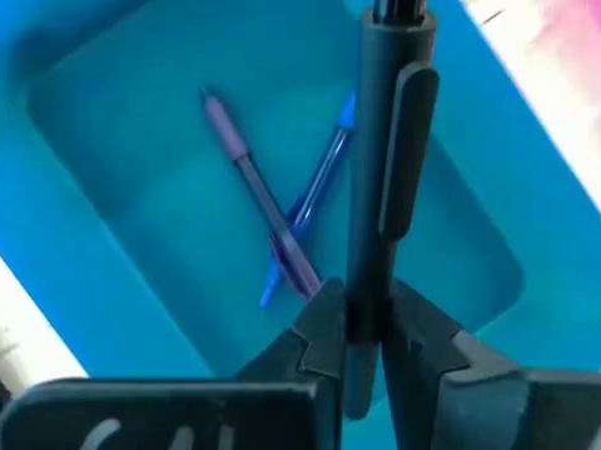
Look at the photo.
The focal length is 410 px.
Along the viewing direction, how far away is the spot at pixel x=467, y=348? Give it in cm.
approximately 6.6 centimeters
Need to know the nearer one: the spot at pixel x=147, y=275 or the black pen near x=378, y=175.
the black pen near x=378, y=175
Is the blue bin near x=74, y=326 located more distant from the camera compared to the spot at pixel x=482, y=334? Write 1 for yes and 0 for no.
0
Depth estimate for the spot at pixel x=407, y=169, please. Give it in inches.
approximately 2.7 inches
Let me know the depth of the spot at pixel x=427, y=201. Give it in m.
approximately 0.209 meters
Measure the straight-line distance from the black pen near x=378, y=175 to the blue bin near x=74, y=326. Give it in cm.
approximately 13.8 centimeters
